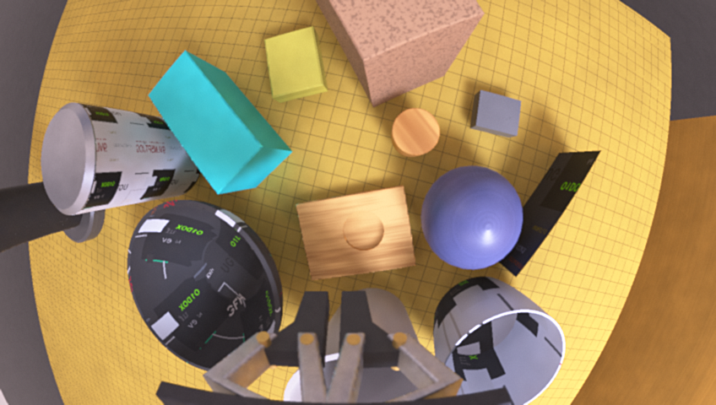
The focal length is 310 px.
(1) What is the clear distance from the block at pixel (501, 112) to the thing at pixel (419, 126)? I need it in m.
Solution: 0.031
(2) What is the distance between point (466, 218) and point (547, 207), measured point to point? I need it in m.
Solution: 0.073
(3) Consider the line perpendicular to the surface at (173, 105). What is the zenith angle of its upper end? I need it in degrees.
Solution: 0
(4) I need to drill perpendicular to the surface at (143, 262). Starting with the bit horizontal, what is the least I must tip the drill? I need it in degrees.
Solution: 17
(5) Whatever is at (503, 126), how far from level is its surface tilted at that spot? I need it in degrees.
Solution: 0
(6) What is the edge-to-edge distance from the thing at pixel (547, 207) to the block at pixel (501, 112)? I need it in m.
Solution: 0.043
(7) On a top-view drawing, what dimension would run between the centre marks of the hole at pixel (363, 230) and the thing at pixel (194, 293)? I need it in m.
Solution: 0.114
